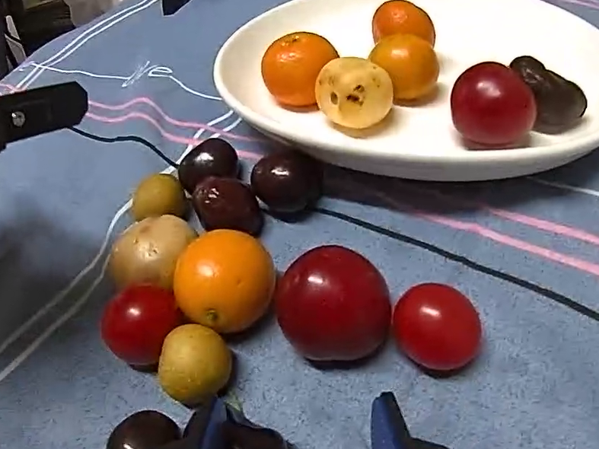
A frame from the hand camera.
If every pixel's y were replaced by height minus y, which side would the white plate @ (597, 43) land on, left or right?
Right

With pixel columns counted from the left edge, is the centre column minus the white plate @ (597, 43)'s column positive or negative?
Negative

